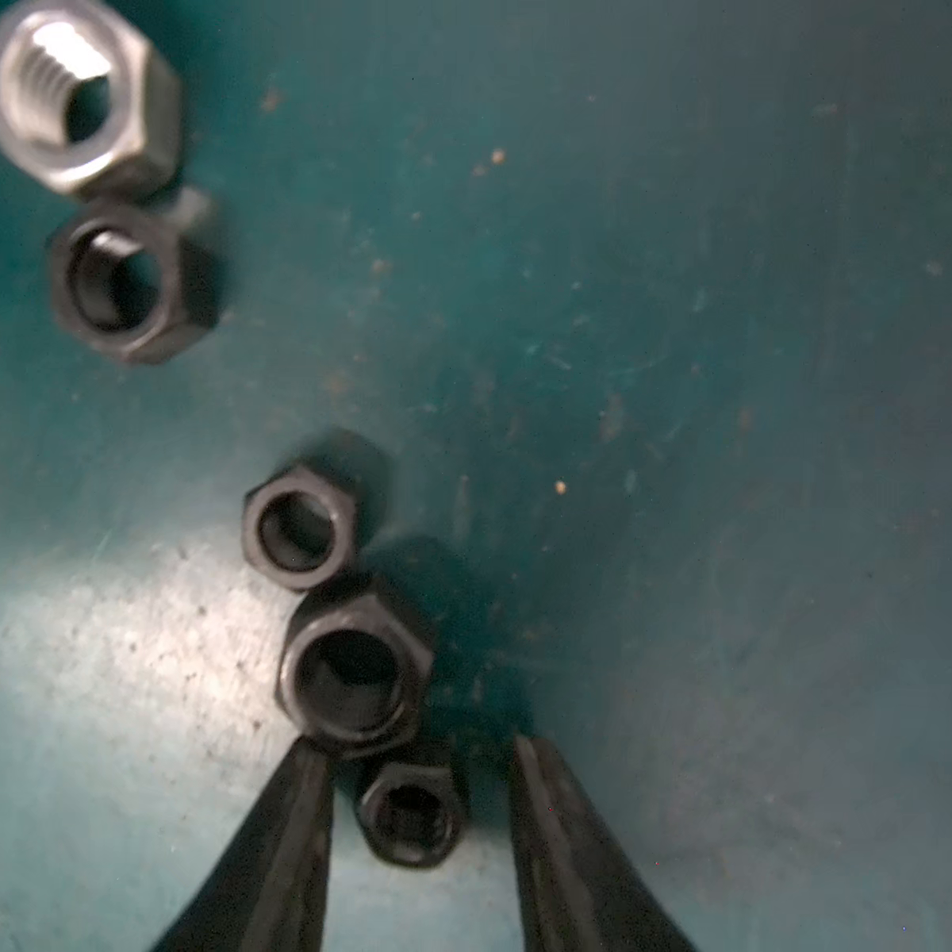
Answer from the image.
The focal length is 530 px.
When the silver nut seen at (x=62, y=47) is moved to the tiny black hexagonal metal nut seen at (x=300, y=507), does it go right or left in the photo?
Right.
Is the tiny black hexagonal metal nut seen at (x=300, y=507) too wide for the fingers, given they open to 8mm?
Yep.
